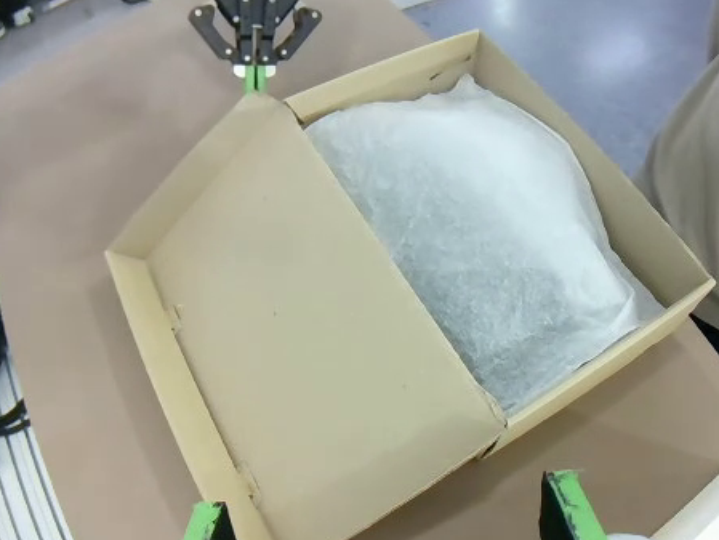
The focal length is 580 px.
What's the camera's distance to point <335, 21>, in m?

0.715 m

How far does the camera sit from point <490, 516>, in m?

0.404 m

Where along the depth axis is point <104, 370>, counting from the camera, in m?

0.527 m

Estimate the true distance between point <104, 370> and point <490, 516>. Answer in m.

0.379 m

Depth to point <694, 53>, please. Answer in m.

1.669 m

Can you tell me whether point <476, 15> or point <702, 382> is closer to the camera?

Point <702, 382>

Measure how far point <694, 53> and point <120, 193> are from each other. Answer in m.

1.859 m

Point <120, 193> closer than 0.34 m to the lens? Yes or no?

No

